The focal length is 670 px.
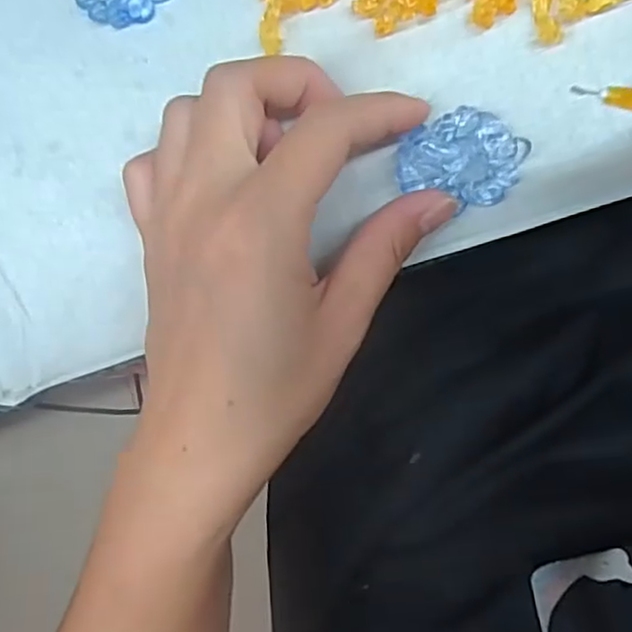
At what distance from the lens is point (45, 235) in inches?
9.02

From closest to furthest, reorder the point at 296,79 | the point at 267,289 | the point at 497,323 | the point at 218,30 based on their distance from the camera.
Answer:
the point at 267,289, the point at 296,79, the point at 218,30, the point at 497,323

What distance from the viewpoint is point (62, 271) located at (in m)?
0.230

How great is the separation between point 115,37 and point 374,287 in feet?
0.400

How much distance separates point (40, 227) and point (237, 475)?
113 mm

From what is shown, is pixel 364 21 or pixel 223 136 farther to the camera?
pixel 364 21

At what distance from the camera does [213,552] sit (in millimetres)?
193

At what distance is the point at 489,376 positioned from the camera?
0.314 metres

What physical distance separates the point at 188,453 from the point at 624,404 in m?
0.206

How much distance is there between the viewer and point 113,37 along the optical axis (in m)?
0.220

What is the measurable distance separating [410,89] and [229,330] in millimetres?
99

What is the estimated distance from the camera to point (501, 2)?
199mm

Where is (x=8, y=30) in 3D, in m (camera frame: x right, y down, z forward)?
(-0.104, -0.097, 0.224)

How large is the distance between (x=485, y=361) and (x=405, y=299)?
0.155ft

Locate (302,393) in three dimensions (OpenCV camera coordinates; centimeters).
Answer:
(-0.4, 2.1, 18.2)

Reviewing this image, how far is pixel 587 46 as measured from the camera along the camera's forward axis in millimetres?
201

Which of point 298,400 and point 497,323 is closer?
point 298,400

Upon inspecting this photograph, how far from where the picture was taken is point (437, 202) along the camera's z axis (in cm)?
19.8

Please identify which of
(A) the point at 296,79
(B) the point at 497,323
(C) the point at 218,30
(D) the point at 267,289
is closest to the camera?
(D) the point at 267,289

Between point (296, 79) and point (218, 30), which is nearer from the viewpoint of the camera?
point (296, 79)

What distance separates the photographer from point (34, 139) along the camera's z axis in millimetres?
228

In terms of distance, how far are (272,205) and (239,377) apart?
0.045m

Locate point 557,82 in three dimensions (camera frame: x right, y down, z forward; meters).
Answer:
(0.073, -0.071, 0.202)
